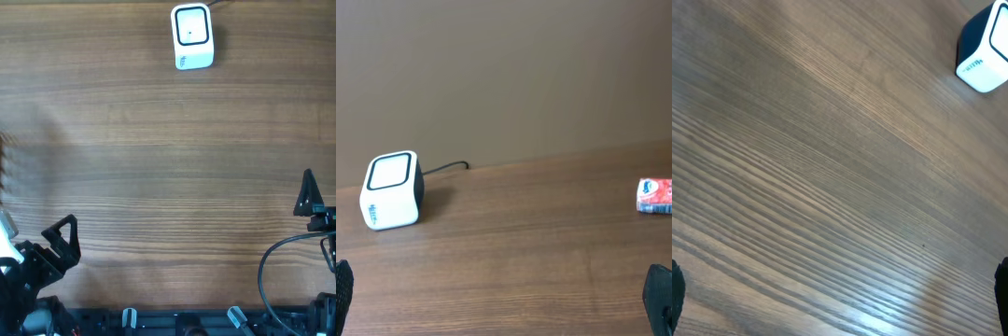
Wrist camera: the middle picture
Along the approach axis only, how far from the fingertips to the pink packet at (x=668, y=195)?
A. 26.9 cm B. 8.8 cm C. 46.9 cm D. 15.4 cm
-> A.
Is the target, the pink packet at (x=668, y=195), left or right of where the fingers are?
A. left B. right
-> B.
